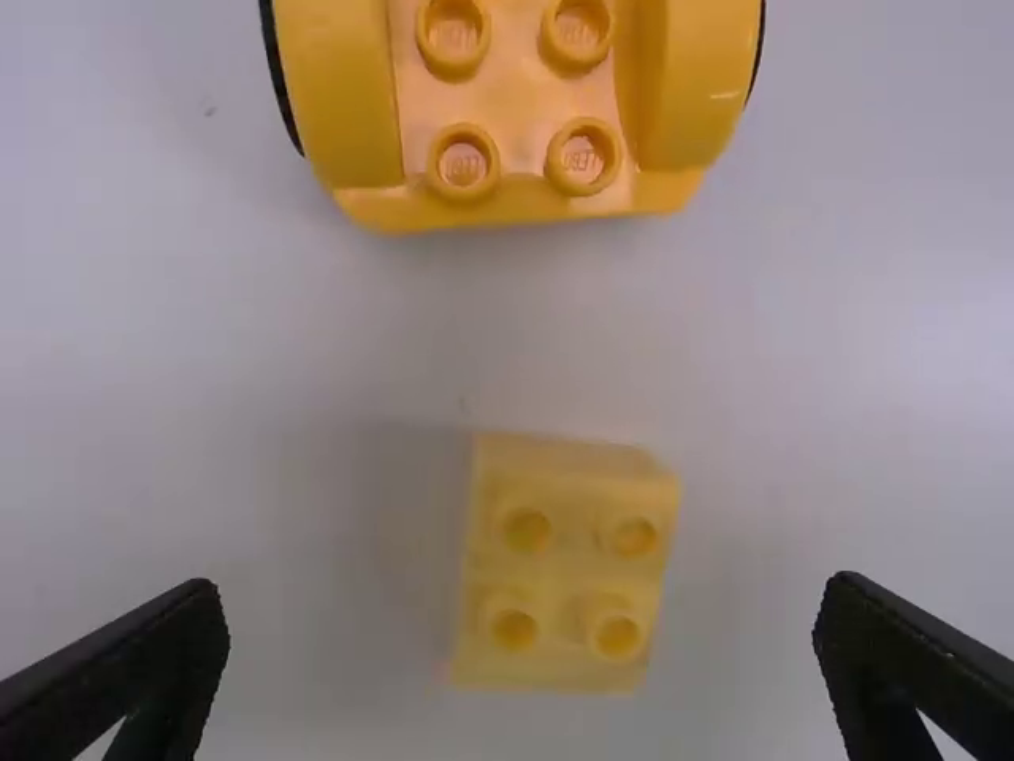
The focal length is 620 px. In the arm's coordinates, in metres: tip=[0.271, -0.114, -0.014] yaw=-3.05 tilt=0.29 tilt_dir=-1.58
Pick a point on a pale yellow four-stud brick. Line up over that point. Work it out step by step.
Pale yellow four-stud brick: at (563, 566)
Spot straight below the gripper: (523, 610)
Error right in the picture ≈ 0.007 m
Error up in the picture ≈ 0.006 m
Picture right, in the arm's axes = (cos(yaw), sin(yaw)) = (cos(-3.05), sin(-3.05)) = (-0.996, -0.091)
Picture up, in the arm's axes = (-sin(yaw), cos(yaw)) = (0.091, -0.996)
Move = error right × picture right + error up × picture up = 0.007 × (-0.996, -0.091) + 0.006 × (0.091, -0.996) = (-0.006, -0.007) m
Target = tip + move = (0.271, -0.114) + (-0.006, -0.007) = (0.265, -0.121) m
Distance to move = √((-0.006)² + (-0.007)²) = 0.009 m
Lined up already (within 0.02 m)? 0.009 < 0.02, so yes
